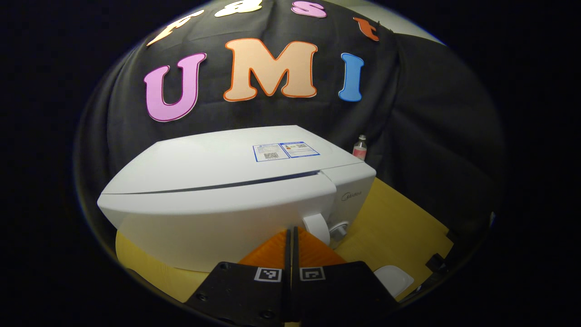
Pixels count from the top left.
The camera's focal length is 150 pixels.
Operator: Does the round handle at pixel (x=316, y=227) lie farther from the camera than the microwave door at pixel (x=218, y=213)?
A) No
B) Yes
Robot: B
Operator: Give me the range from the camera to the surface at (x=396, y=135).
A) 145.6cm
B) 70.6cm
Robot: B
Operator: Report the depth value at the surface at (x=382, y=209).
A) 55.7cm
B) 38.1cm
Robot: B
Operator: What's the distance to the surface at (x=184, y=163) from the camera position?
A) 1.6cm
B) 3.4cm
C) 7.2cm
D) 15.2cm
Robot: D
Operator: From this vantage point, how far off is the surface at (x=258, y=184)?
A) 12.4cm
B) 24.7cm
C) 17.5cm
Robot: A
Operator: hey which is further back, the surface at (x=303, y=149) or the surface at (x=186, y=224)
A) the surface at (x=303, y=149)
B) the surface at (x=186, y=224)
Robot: A
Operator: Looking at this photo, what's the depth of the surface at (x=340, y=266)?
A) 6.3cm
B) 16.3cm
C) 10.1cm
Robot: A
